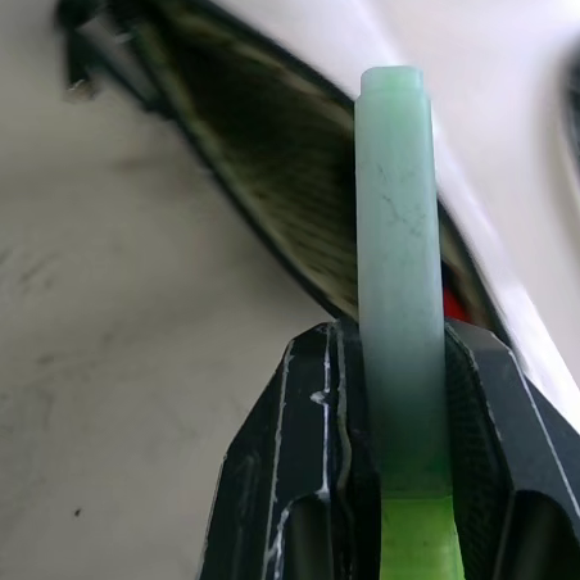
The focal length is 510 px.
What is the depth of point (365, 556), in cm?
6.1
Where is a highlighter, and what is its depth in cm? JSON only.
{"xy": [395, 286], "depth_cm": 8.3}
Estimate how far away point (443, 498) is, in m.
0.08
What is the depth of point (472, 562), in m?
0.07
